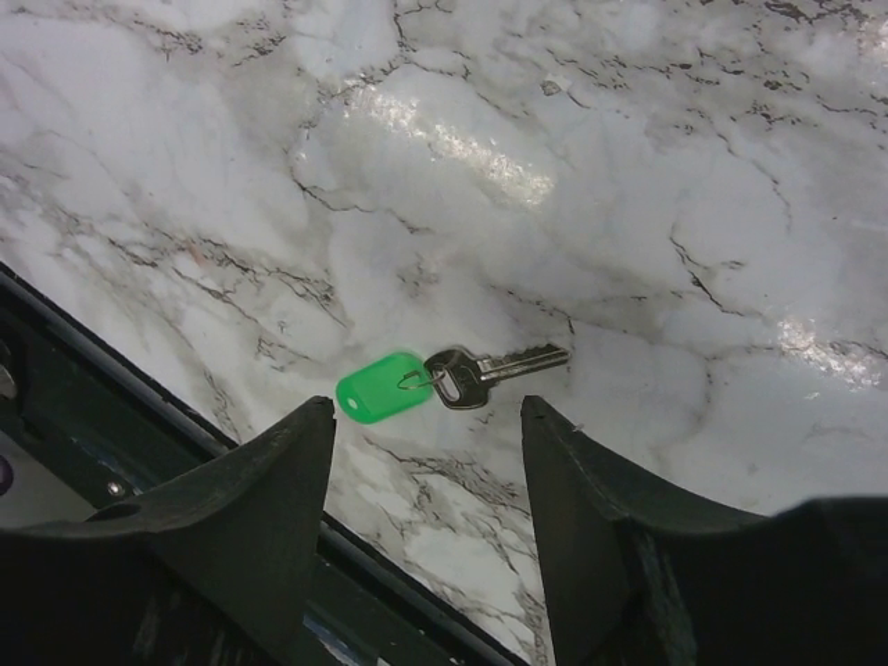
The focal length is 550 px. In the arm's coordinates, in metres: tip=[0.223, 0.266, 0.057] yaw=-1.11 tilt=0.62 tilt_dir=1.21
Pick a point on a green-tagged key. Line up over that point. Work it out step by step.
Green-tagged key: at (393, 385)
Going straight down, the gripper lands at: (485, 345)
Offset right in the picture ≈ -0.036 m
Offset up in the picture ≈ -0.022 m
Picture right, in the arm's axes = (cos(yaw), sin(yaw)) = (cos(-1.11), sin(-1.11)) = (0.445, -0.896)
Picture up, in the arm's axes = (-sin(yaw), cos(yaw)) = (0.896, 0.445)
Move = offset right * picture right + offset up * picture up = -0.036 * (0.445, -0.896) + (-0.022) * (0.896, 0.445) = (-0.036, 0.022) m
Target = tip + move = (0.223, 0.266) + (-0.036, 0.022) = (0.187, 0.288) m
Distance to move = sqrt((-0.036)^2 + 0.022^2) = 0.042 m
Lined up already (within 0.02 m)? 0.042 >= 0.02, so no
